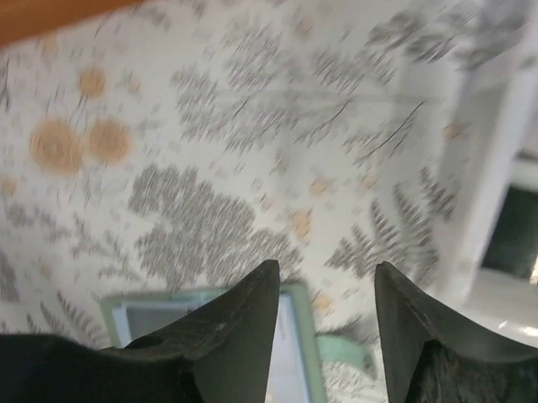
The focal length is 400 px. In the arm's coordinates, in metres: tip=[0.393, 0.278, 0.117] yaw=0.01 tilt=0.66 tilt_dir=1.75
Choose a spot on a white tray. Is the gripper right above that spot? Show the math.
White tray: pixel (504, 180)
Spot straight below the gripper: (350, 211)
Error right in the image ≈ 0.070 m
Error up in the image ≈ 0.030 m
Image right, in the arm's axes = (cos(yaw), sin(yaw)) = (cos(0.01), sin(0.01)) = (1.000, 0.010)
Image up, in the arm's axes = (-sin(yaw), cos(yaw)) = (-0.010, 1.000)
Move = error right × image right + error up × image up = 0.070 × (1.000, 0.010) + 0.030 × (-0.010, 1.000) = (0.070, 0.031) m
Goal = tip + move = (0.393, 0.278) + (0.070, 0.031) = (0.463, 0.309) m
Length of the move = √(0.070² + 0.031²) = 0.077 m
Lined up (within 0.02 m)? 0.077 ≥ 0.02, so no
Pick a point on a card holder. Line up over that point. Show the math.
Card holder: pixel (298, 313)
Spot straight below the gripper: (350, 211)
Error right in the image ≈ -0.037 m
Error up in the image ≈ -0.073 m
Image right, in the arm's axes = (cos(yaw), sin(yaw)) = (cos(0.01), sin(0.01)) = (1.000, 0.010)
Image up, in the arm's axes = (-sin(yaw), cos(yaw)) = (-0.010, 1.000)
Move = error right × image right + error up × image up = -0.037 × (1.000, 0.010) + (-0.073) × (-0.010, 1.000) = (-0.036, -0.073) m
Goal = tip + move = (0.393, 0.278) + (-0.036, -0.073) = (0.357, 0.205) m
Length of the move = √((-0.036)² + (-0.073)²) = 0.081 m
Lined up before the move (within 0.02 m)? 0.081 ≥ 0.02, so no
